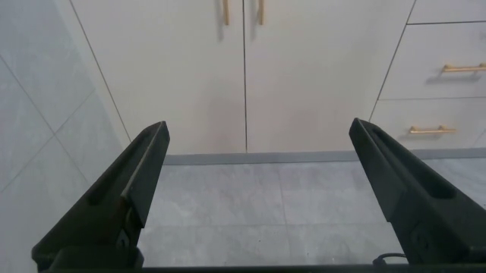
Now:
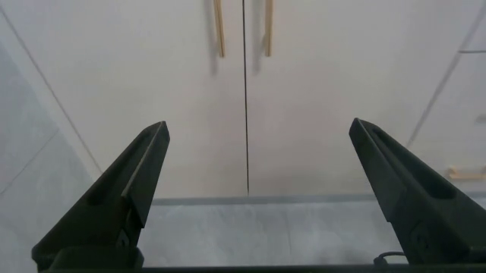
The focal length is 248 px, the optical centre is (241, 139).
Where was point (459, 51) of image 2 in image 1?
[406, 24]
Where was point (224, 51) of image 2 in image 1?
[228, 21]
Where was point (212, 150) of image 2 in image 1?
[217, 107]
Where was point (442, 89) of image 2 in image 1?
[396, 54]
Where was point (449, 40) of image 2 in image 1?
[395, 13]
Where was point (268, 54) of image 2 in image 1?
[261, 23]
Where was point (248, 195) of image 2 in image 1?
[247, 151]
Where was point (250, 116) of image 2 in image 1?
[248, 76]
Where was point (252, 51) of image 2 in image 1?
[249, 20]
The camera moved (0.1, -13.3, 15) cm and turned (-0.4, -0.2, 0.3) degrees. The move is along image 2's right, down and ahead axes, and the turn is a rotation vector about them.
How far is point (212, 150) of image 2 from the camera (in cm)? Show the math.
Same point in image 1: (217, 107)
Lens distortion: small
Without the rotation = (217, 107) rotated by (0.4, 0.2, -0.3) degrees = (218, 105)
Disparity in y = 105 - 150 = -45 px
Pixels from centre = 105 - 139 = -34 px
Depth = (focal length * move down - pixels from centre * move ahead) / disparity = (248 * (-13.3) - (-34) * 15) / (-45) = (-3298.4 - (-510)) / (-45) = -2788.4 / (-45) = 62.0 cm
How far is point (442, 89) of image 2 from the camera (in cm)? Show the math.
Same point in image 1: (396, 54)
Lens distortion: small
Without the rotation = (396, 54) rotated by (0.4, 0.2, -0.3) degrees = (397, 51)
Disparity in x = 397 - 442 = -45 px
Pixels from centre = 397 - 241 = 156 px
Depth = (focal length * move right - pixels from centre * move ahead) / disparity = (248 * 0.1 - 156 * 15) / (-45) = (24.8 - 2340) / (-45) = -2315.2 / (-45) = 51.4 cm
